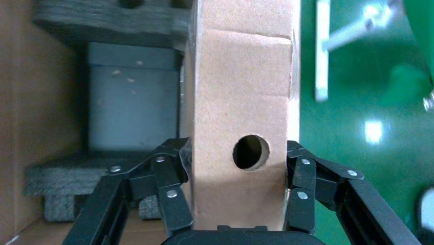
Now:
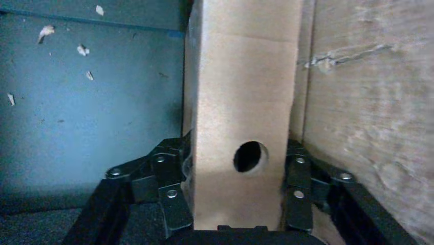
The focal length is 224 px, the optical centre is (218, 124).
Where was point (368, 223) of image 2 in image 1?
on the gripper
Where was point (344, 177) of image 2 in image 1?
on the gripper
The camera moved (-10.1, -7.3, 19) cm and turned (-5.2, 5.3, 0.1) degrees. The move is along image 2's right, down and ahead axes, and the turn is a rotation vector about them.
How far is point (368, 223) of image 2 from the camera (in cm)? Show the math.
Same point in image 1: it moves with the camera, so can't triangulate
Depth by eye ≈ 8.3 cm
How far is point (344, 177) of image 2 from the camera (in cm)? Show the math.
Same point in image 1: it moves with the camera, so can't triangulate
Depth by eye ≈ 10.5 cm
